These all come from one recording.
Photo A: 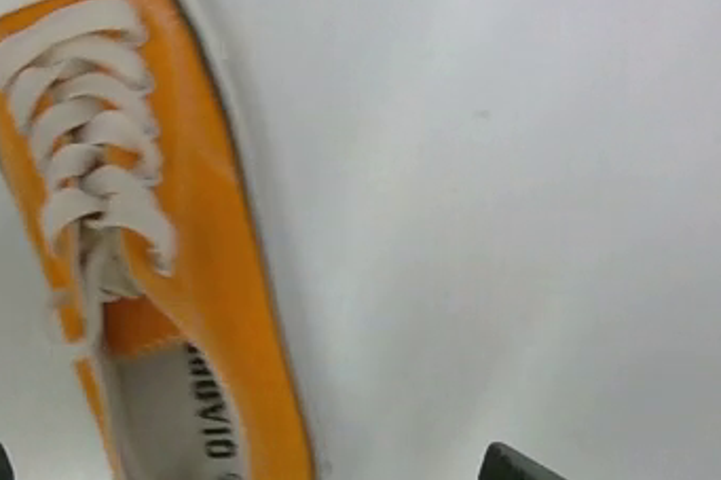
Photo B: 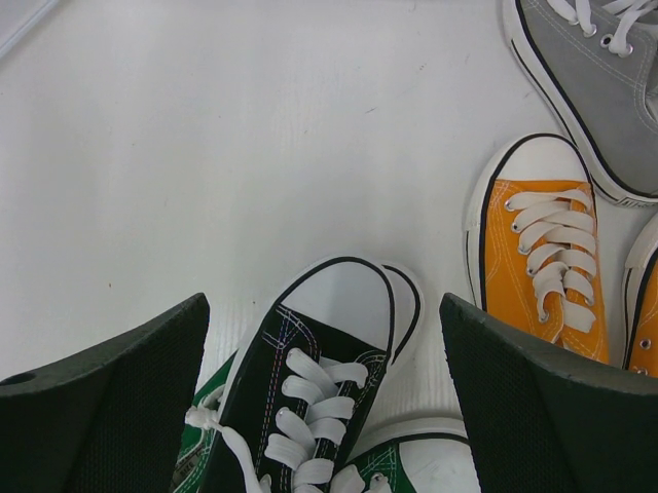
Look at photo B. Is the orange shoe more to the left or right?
right
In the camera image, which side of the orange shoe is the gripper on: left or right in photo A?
right
